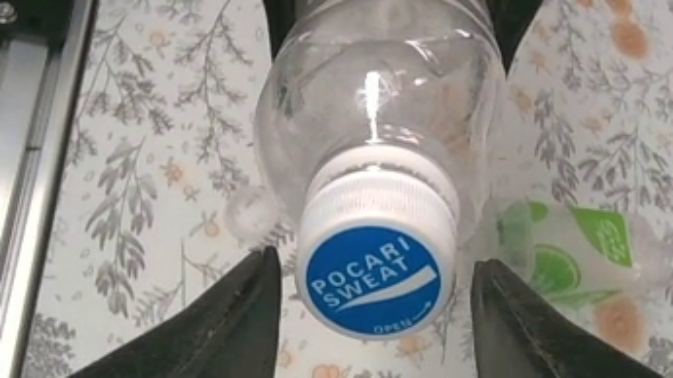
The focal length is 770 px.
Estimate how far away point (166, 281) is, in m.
0.443
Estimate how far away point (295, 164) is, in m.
0.166
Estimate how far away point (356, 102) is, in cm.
15.9
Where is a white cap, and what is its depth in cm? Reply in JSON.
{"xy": [377, 228], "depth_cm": 13.2}
